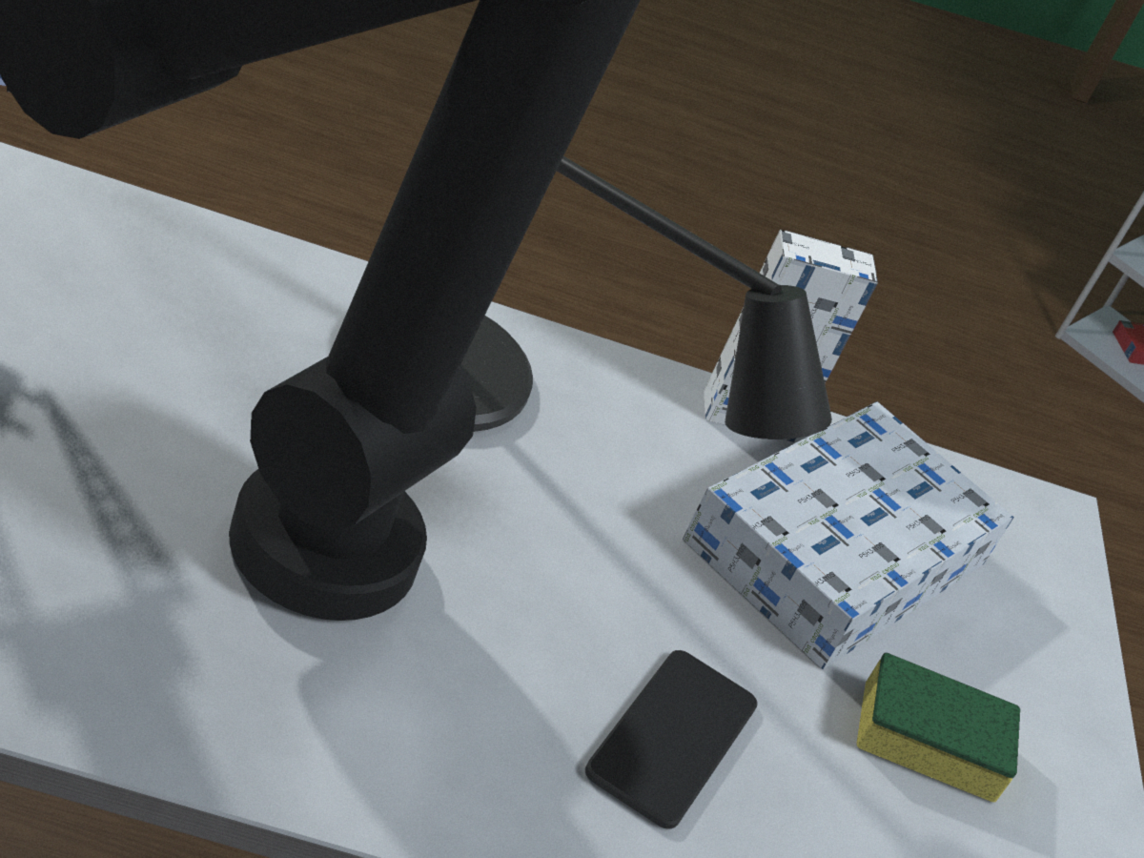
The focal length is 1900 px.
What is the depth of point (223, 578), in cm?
129.6
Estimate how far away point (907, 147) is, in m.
3.75
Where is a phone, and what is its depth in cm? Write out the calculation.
Pixel: (671, 739)
Opposite edges: (628, 708), (716, 767)
Span in the image = sqrt((716 - 628)**2 + (767 - 708)**2) = 106 px
Physical span ~ 7.2 cm
Depth = focal length * physical span / span in the image = 1900 * 7.2 / 106 = 129.1 cm
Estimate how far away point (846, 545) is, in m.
1.44
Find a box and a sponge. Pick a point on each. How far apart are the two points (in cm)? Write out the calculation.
Box: at (846, 531), depth ~ 144.8 cm
Sponge: at (940, 727), depth ~ 135.3 cm
Difference in the image plane ~ 14.5 cm
Depth difference = 144.8 - 135.3 = 9.5 cm
Distance = sqrt(difference in the image plane**2 + depth difference**2) = sqrt(14.5**2 + 9.5**2) = 17.3 cm
